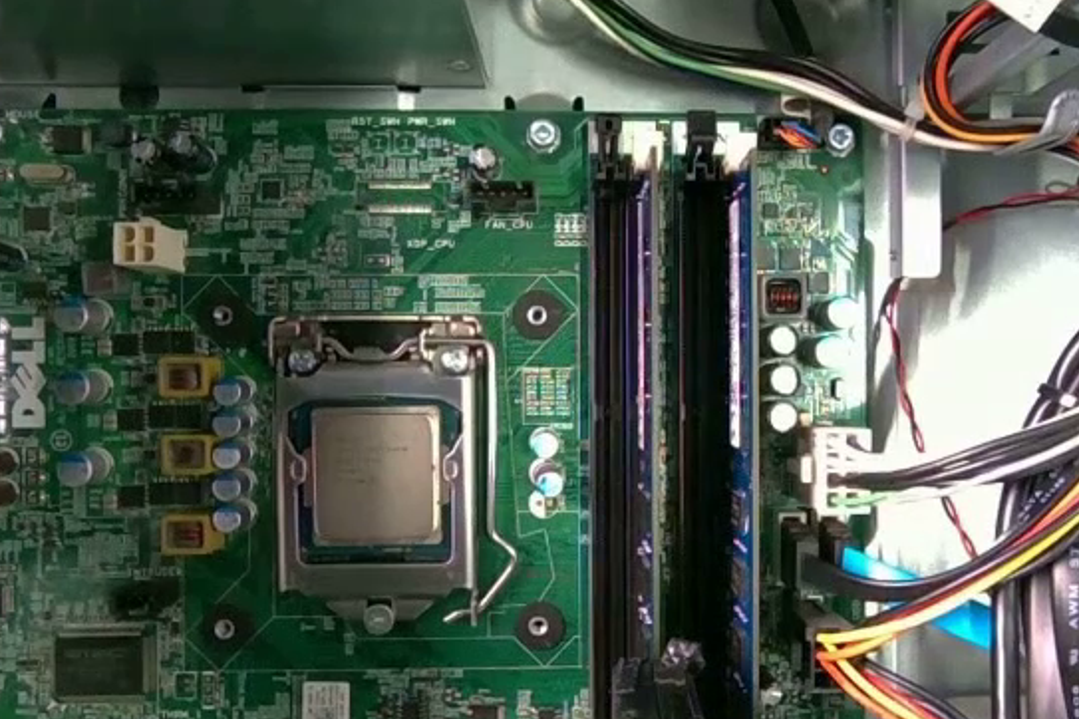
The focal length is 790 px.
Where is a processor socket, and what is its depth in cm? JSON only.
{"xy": [376, 471], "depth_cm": 18.4}
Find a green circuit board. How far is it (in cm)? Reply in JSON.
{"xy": [368, 195], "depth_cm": 18.9}
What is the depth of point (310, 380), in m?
0.18
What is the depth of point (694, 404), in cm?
18.7
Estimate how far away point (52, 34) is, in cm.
16.7
